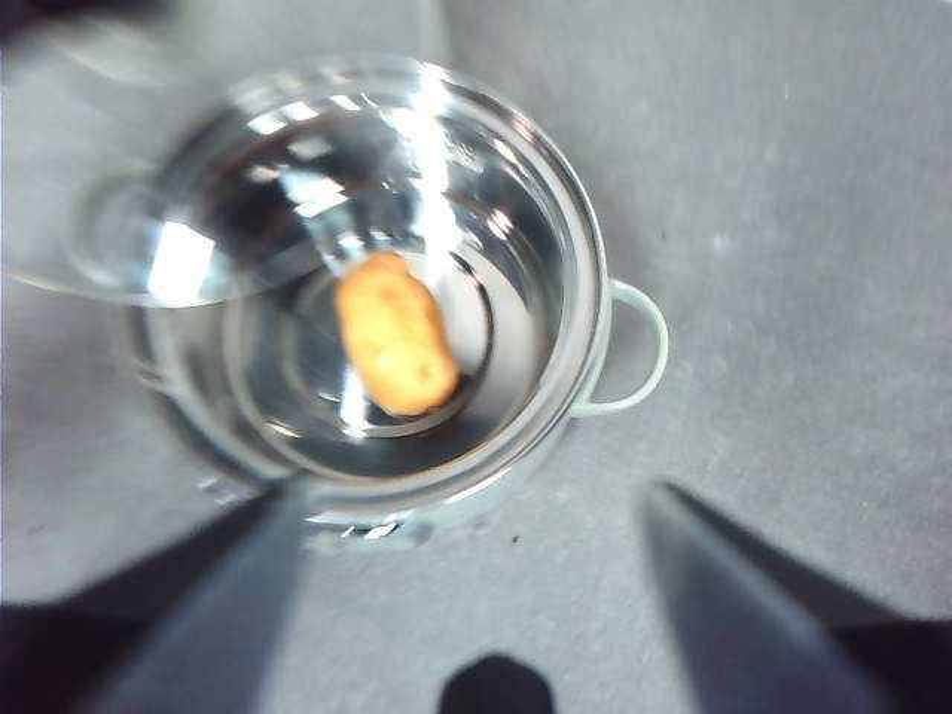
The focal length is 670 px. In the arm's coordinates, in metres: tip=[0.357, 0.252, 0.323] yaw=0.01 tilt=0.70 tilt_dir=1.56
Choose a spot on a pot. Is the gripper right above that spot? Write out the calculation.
Pot: at (595, 298)
Going straight down, the gripper lands at: (469, 551)
Error right in the image ~ 0.057 m
Error up in the image ~ 0.112 m
Image right, in the arm's axes = (cos(yaw), sin(yaw)) = (cos(0.01), sin(0.01)) = (1.000, 0.010)
Image up, in the arm's axes = (-sin(yaw), cos(yaw)) = (-0.010, 1.000)
Move = error right * image right + error up * image up = 0.057 * (1.000, 0.010) + 0.112 * (-0.010, 1.000) = (0.056, 0.113) m
Target = tip + move = (0.357, 0.252) + (0.056, 0.113) = (0.413, 0.365) m
Distance to move = sqrt(0.056**2 + 0.113**2) = 0.126 m
Lined up (within 0.02 m)? 0.126 >= 0.02, so no
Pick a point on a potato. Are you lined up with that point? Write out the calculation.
Potato: at (394, 332)
Going straight down, the gripper lands at: (469, 551)
Error right in the image ~ -0.042 m
Error up in the image ~ 0.103 m
Image right, in the arm's axes = (cos(yaw), sin(yaw)) = (cos(0.01), sin(0.01)) = (1.000, 0.010)
Image up, in the arm's axes = (-sin(yaw), cos(yaw)) = (-0.010, 1.000)
Move = error right * image right + error up * image up = -0.042 * (1.000, 0.010) + 0.103 * (-0.010, 1.000) = (-0.043, 0.103) m
Target = tip + move = (0.357, 0.252) + (-0.043, 0.103) = (0.314, 0.355) m
Distance to move = sqrt((-0.043)**2 + 0.103**2) = 0.112 m
Lined up (within 0.02 m)? 0.112 >= 0.02, so no
